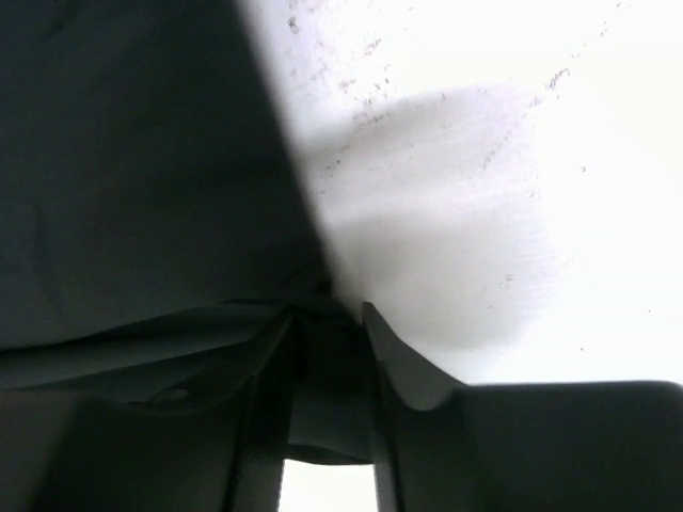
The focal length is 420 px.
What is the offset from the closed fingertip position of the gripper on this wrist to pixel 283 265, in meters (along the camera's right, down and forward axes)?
(-0.016, -0.017, 0.000)

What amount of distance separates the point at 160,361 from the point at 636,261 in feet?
0.569

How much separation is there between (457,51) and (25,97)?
0.139 meters

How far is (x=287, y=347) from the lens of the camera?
0.119 m

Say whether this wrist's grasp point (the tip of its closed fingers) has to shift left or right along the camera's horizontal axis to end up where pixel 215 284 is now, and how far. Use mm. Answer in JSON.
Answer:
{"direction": "left", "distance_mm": 43}

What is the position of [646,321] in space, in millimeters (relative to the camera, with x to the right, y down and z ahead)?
(88, 18, 120)

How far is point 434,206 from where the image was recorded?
126mm

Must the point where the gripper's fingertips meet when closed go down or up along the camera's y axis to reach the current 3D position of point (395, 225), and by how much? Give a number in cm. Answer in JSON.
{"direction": "up", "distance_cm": 3.0}

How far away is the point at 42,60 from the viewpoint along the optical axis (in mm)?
132

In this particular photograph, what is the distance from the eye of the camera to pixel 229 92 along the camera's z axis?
4.97 inches

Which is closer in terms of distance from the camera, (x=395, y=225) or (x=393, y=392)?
(x=393, y=392)

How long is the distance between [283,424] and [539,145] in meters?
0.099

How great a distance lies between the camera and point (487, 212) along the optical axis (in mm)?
122

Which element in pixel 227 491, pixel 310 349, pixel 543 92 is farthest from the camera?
pixel 310 349

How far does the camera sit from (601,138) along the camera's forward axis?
0.103 m

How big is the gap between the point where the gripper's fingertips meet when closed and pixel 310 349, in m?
0.019

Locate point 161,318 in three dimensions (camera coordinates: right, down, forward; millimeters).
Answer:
(-73, 24, 168)

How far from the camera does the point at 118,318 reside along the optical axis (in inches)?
6.79

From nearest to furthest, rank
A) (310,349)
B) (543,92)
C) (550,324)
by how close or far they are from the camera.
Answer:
(543,92) → (550,324) → (310,349)

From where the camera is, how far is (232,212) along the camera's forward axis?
0.474 feet

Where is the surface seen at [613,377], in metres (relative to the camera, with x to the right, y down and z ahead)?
(0.085, 0.037, 0.132)

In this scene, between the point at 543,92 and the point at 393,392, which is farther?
the point at 543,92

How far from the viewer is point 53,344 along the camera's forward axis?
0.186m

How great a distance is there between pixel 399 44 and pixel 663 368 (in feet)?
0.400

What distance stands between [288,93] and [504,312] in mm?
95

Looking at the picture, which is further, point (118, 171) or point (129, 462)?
point (118, 171)

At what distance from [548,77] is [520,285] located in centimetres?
5.9
